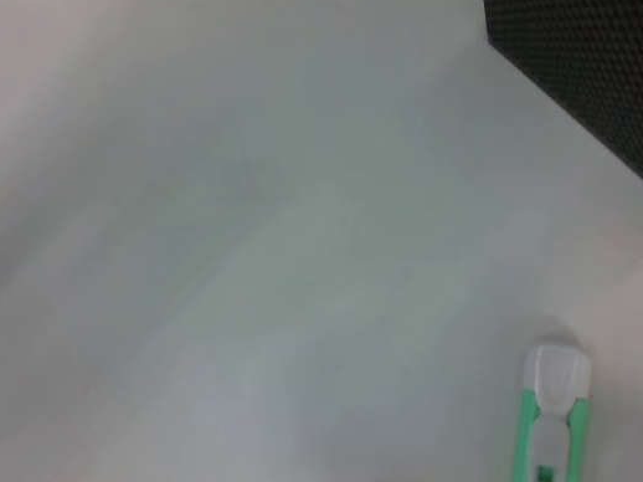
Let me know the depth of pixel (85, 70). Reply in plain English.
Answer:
From the viewpoint of this photo, pixel (85, 70) is 9.0 in away.
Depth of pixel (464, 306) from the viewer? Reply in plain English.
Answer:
Pixel (464, 306) has a depth from the camera of 7.6 in.
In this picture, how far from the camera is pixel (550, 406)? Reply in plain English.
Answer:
The image puts pixel (550, 406) at a depth of 7.1 in.
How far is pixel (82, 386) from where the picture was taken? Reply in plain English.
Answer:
The distance between the camera and pixel (82, 386) comes out to 8.6 in.
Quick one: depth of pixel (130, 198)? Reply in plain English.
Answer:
From where the picture was taken, pixel (130, 198) is about 8.7 in away.
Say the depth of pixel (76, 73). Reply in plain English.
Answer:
The distance between the camera and pixel (76, 73) comes out to 9.1 in.
